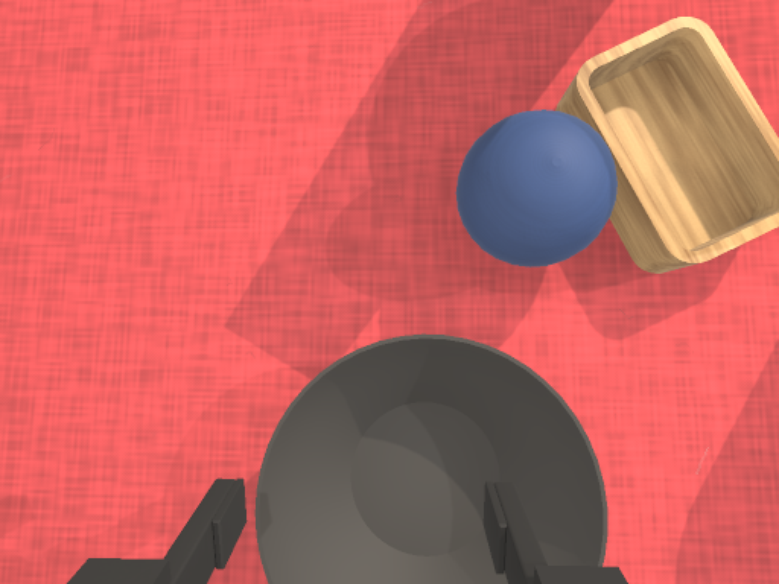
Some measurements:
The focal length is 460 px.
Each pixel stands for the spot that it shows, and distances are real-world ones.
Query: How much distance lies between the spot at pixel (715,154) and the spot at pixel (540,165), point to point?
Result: 12.4 centimetres
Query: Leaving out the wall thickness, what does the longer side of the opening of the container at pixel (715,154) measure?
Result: 9.4 centimetres
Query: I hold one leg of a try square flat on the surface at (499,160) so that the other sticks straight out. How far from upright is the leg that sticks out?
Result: 37°
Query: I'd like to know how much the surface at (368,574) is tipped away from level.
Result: 50°
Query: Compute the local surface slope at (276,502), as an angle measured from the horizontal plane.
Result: 60°
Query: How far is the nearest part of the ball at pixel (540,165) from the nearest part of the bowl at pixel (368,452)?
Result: 3.9 centimetres
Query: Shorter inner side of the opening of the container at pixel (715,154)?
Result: 5.7 centimetres
